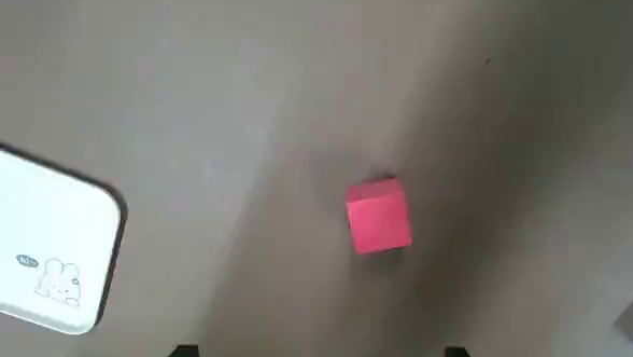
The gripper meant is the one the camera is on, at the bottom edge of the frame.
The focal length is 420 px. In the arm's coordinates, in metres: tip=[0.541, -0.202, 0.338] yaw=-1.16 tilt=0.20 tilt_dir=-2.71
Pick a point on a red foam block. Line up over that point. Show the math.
Red foam block: pixel (379, 215)
Spot straight below the gripper: (342, 166)
Error right in the image ≈ 0.039 m
Error up in the image ≈ -0.036 m
Image right, in the arm's axes = (cos(yaw), sin(yaw)) = (cos(-1.16), sin(-1.16)) = (0.399, -0.917)
Image up, in the arm's axes = (-sin(yaw), cos(yaw)) = (0.917, 0.399)
Move = error right * image right + error up * image up = 0.039 * (0.399, -0.917) + (-0.036) * (0.917, 0.399) = (-0.017, -0.050) m
New position = tip + move = (0.541, -0.202) + (-0.017, -0.050) = (0.524, -0.252) m
Length of the move = sqrt((-0.017)^2 + (-0.050)^2) = 0.053 m
Lined up before the move (within 0.02 m)? 0.053 >= 0.02, so no
